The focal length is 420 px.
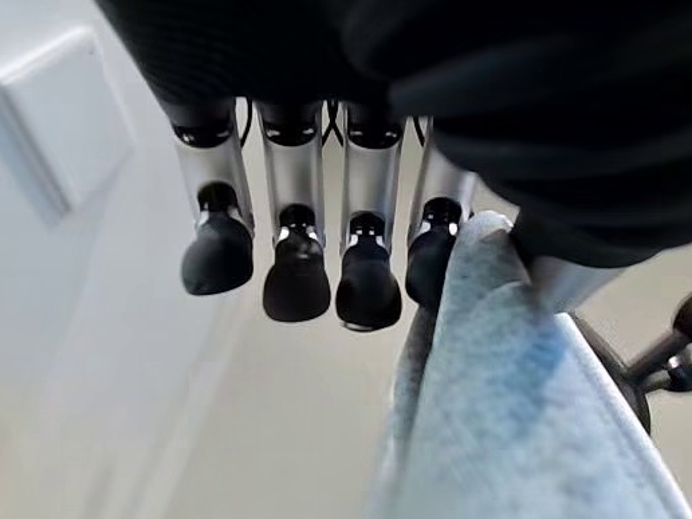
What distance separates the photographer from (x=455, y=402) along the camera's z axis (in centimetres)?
6.7

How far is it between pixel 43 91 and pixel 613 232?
316 millimetres

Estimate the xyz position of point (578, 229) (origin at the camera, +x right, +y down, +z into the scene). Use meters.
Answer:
(0.040, -0.005, 0.075)

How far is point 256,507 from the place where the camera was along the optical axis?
0.512m

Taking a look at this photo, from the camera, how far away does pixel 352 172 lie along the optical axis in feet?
0.456

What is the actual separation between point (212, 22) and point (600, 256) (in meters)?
0.080

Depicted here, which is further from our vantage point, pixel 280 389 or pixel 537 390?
pixel 280 389

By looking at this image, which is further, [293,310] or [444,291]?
[293,310]

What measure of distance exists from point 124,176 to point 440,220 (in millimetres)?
312

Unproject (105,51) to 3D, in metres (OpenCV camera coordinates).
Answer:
(-0.177, -0.153, 0.310)

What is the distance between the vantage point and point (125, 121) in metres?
0.342

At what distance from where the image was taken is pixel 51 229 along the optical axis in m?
0.281

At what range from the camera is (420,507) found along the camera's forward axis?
60 mm

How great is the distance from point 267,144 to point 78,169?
0.237m

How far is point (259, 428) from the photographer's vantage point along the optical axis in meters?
0.560

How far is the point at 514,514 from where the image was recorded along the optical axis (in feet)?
0.168
